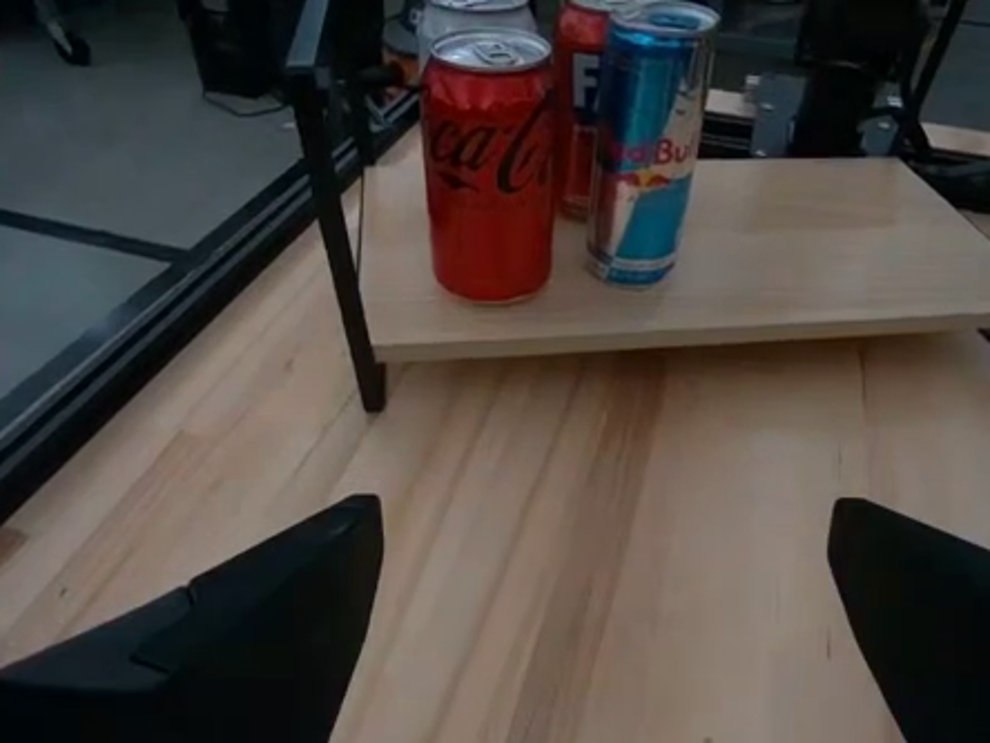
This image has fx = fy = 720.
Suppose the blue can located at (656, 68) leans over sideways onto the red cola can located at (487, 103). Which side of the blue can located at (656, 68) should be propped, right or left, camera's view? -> Left.
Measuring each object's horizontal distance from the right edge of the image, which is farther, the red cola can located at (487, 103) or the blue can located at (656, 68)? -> The red cola can.
